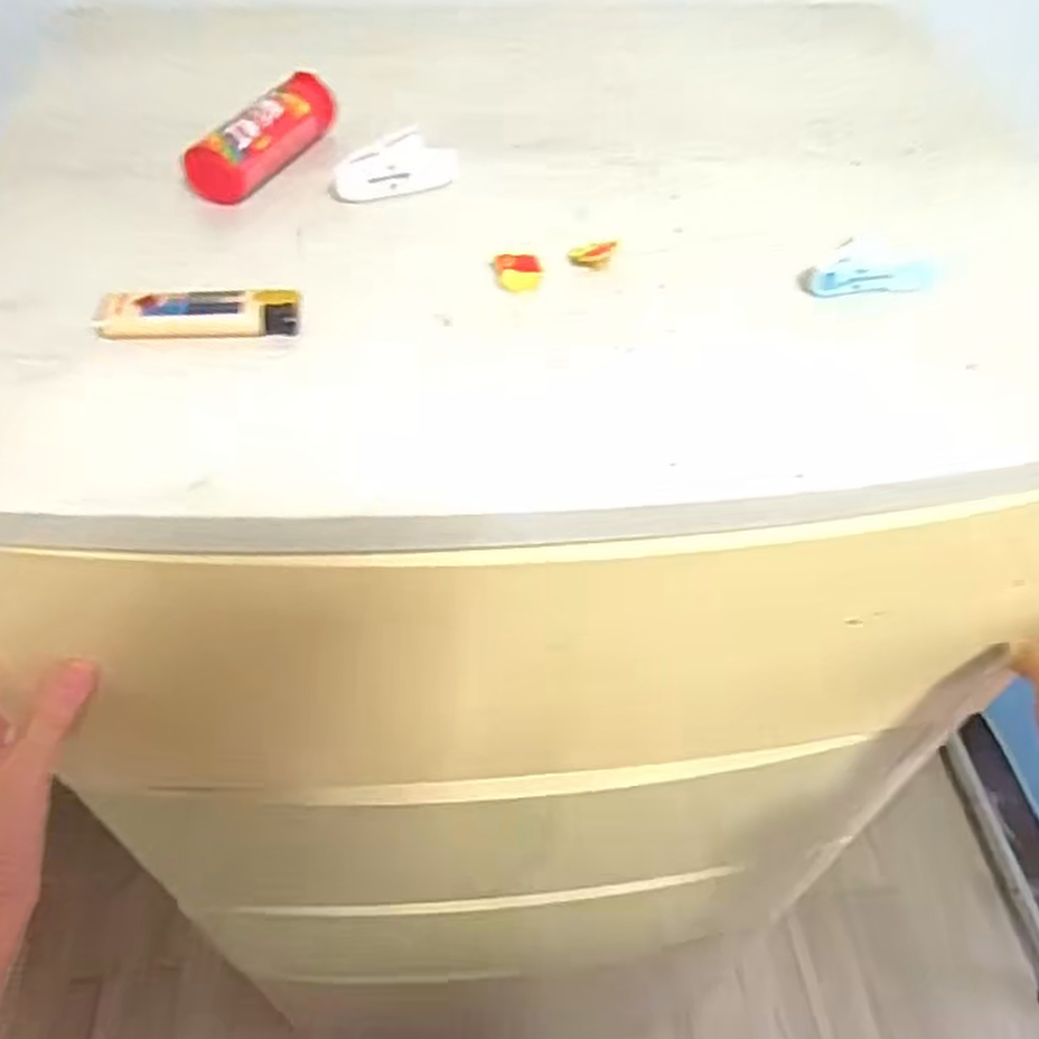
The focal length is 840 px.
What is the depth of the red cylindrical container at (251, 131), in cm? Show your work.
Endpoints: (192, 191), (332, 91)
Real size ~ 9.0 cm
Size in the image = sqrt((332 - 192)**2 + (191 - 91)**2) = 172 px
Distance = focal length * real size / size in the image = 840 * 9.0 / 172 = 44.0 cm
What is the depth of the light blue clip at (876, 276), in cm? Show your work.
Endpoints: (800, 282), (935, 272)
Real size ~ 6.2 cm
Size in the image = sqrt((935 - 800)**2 + (282 - 272)**2) = 135 px
Distance = focal length * real size / size in the image = 840 * 6.2 / 135 = 38.6 cm
